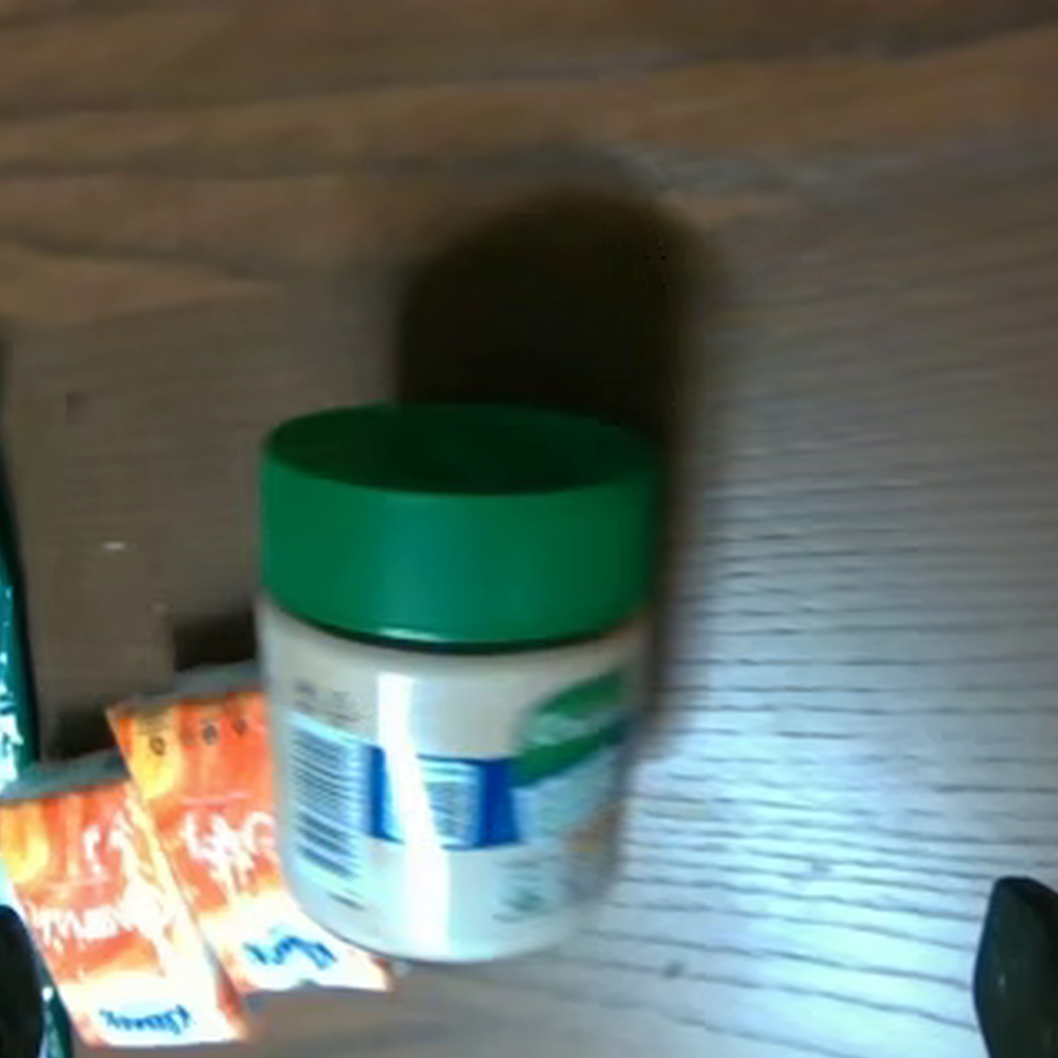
true width of the jar:
2.4 inches
true distance the packet at column 194, row 736 to the jar at column 460, row 517:
4.0 inches
the jar span:
3.7 inches
